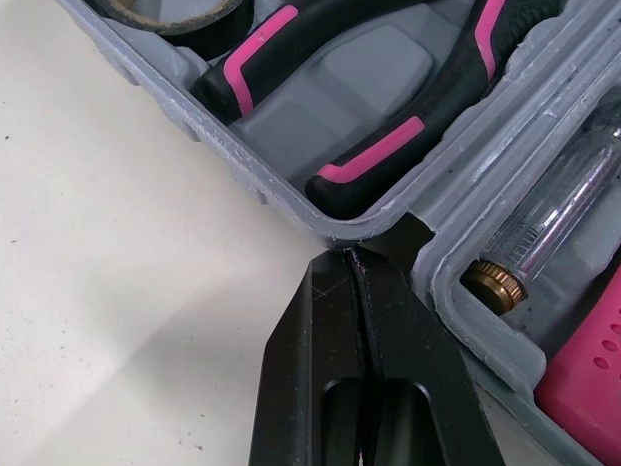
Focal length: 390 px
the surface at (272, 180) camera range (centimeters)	8
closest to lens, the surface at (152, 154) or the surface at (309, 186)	surface at (309, 186)
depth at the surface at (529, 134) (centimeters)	9
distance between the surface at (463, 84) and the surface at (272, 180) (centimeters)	5
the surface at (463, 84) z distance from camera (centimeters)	10
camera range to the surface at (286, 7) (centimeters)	10
